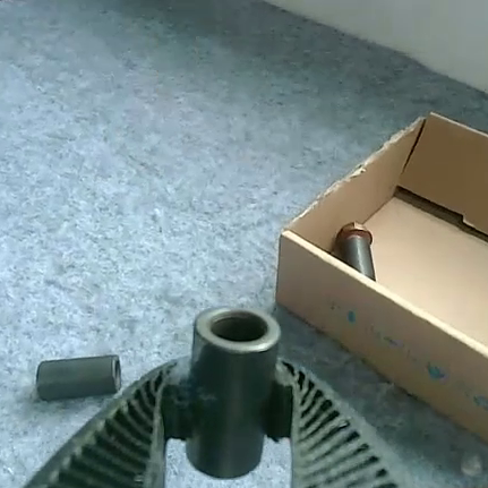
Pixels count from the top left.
Depth estimate for the spare sleeve near column 76, row 376, please. Give it in inches. Round it.
9 inches
Test: the spare sleeve near column 76, row 376 width greater than 1.5 inches?
no
